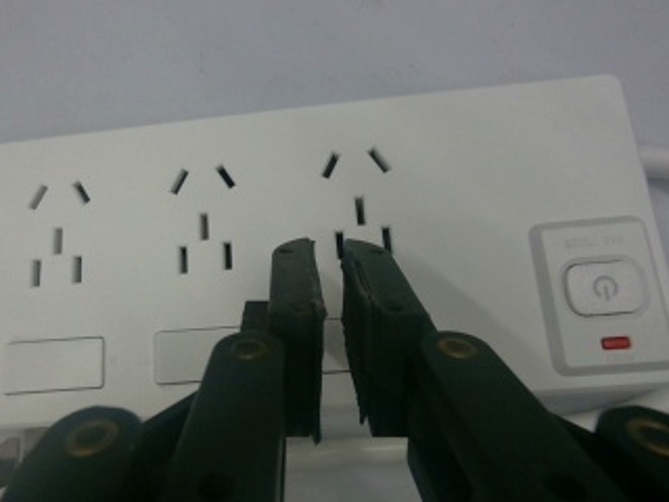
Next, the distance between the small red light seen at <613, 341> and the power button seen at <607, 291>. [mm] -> 12
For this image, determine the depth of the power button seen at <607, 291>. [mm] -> 113
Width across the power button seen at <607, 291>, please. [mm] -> 18
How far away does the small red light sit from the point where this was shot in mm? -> 111
